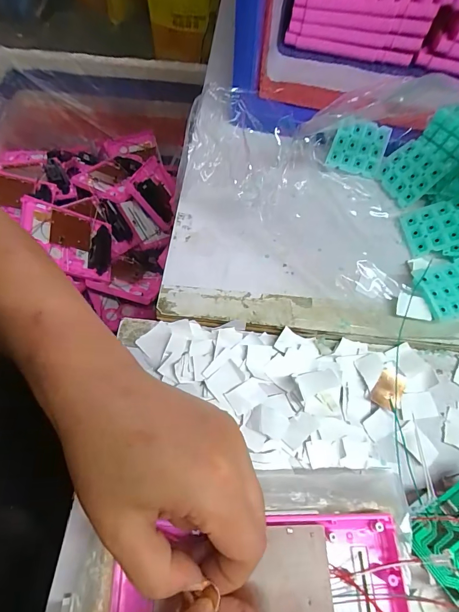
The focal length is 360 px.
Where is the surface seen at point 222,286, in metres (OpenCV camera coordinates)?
(-0.006, -0.017, 0.318)

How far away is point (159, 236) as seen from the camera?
0.817 m

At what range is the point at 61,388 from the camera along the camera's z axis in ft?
0.587

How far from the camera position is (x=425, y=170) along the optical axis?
13.96 inches

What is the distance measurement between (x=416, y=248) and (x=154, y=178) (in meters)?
0.664

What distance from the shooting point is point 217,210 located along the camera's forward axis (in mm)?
357

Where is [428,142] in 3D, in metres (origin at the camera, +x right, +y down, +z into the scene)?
(0.198, -0.163, 0.359)

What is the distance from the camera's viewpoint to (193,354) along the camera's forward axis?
0.297 meters

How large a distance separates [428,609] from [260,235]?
0.298 metres

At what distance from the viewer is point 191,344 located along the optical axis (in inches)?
11.82

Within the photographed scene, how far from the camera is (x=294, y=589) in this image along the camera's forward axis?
0.205 m

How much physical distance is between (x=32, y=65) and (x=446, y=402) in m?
1.157

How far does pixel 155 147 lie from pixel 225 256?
2.538ft

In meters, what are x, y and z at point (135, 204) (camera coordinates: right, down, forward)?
(-0.217, -0.234, 0.829)

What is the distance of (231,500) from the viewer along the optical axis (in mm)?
158

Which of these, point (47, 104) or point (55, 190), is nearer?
point (55, 190)

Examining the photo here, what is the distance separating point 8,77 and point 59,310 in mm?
1034

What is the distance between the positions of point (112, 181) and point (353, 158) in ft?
2.076

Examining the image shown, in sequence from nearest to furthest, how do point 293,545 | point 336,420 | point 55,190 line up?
point 293,545
point 336,420
point 55,190

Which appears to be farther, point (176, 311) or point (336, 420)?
point (176, 311)

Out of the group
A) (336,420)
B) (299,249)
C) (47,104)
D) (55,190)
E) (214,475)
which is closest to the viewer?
(214,475)

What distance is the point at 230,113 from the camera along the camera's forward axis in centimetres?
30.6

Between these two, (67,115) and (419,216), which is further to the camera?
(67,115)
